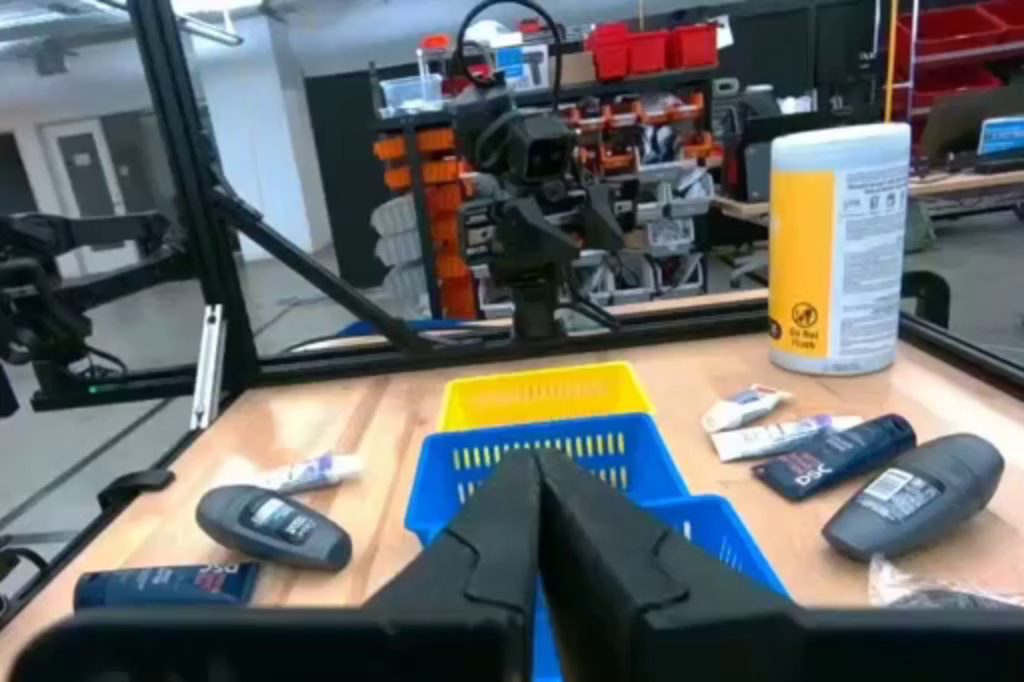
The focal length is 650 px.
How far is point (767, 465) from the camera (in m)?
0.448
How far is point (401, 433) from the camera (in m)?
0.604
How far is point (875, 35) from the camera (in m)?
4.255
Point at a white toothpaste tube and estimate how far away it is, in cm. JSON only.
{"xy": [777, 439], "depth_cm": 46.7}
